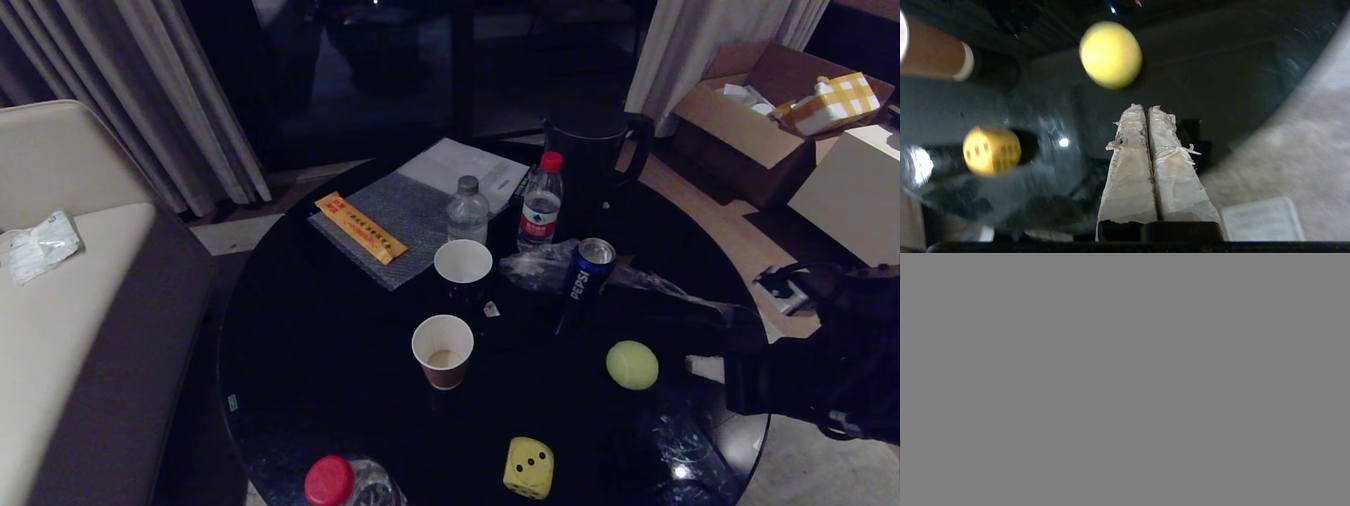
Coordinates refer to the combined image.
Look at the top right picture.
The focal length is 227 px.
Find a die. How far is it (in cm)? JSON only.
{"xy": [992, 150], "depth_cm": 28.1}
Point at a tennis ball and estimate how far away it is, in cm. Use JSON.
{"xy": [1110, 54], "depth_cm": 23.1}
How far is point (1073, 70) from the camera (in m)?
0.31
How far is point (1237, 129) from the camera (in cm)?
25.0
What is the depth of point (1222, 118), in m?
0.26
